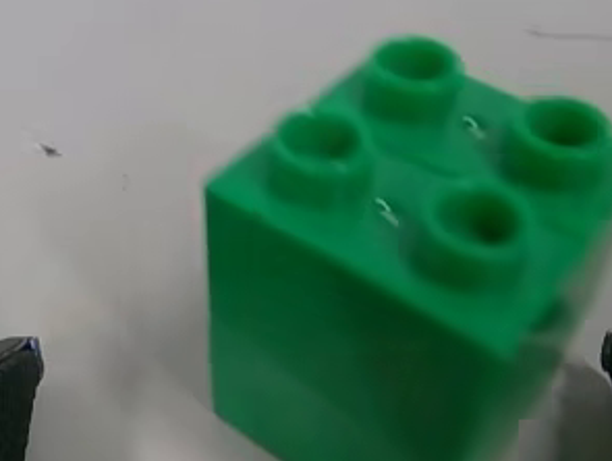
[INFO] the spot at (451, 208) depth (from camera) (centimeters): 7.2
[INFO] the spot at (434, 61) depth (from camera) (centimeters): 8.8
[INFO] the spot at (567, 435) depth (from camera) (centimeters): 10.2
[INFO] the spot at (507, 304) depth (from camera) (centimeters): 6.7
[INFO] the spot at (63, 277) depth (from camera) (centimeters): 11.5
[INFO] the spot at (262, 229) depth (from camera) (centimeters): 7.4
